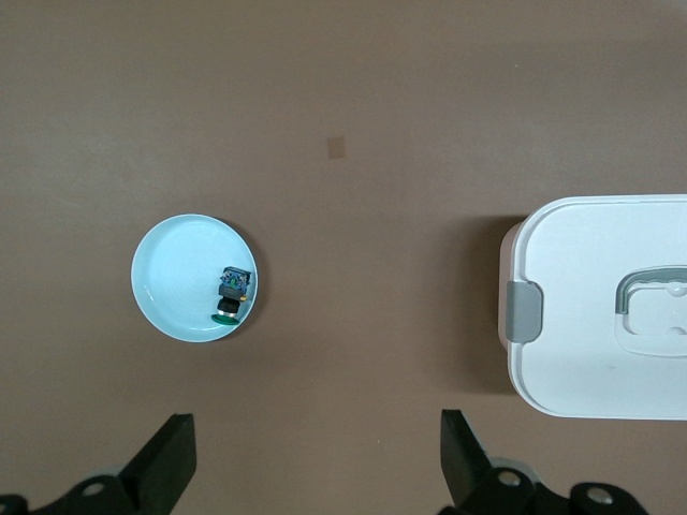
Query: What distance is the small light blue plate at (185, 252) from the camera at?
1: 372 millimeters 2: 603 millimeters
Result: 2
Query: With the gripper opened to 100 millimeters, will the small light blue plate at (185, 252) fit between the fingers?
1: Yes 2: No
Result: 2
